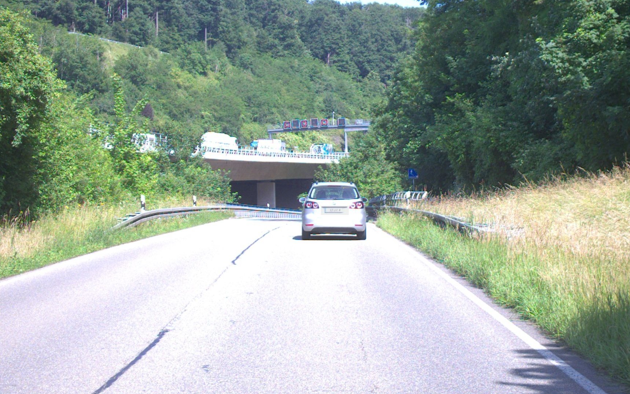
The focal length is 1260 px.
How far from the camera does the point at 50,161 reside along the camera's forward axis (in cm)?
3134

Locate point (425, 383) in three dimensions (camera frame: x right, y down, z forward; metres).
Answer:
(0.85, 1.42, 9.60)

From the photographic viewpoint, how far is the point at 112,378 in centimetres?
976

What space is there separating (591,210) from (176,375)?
1703 centimetres

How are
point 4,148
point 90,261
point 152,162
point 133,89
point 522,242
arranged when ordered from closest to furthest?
point 522,242 → point 90,261 → point 4,148 → point 133,89 → point 152,162

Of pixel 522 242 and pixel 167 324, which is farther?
pixel 522 242

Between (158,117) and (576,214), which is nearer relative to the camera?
(576,214)

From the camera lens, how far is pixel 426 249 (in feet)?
89.1

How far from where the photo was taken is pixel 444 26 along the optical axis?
70888 millimetres

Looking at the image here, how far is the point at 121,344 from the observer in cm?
1182

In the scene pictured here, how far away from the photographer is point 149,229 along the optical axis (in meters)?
38.1

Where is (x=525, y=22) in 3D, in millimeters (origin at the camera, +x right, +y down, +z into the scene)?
(9025, -7415, 53856)

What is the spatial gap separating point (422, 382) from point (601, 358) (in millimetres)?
1853

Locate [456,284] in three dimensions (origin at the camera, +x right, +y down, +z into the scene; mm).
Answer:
(2077, 1274, 18485)

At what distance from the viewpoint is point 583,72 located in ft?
117

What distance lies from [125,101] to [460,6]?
19366 mm

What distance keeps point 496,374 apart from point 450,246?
540 inches

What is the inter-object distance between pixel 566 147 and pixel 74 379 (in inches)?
1424

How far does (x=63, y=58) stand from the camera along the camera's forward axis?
25.8m

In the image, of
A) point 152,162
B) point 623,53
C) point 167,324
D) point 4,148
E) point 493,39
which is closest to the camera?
point 167,324

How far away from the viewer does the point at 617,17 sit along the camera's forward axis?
35.9 meters

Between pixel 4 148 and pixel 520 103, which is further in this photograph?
pixel 520 103

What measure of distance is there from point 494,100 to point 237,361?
50.2 m
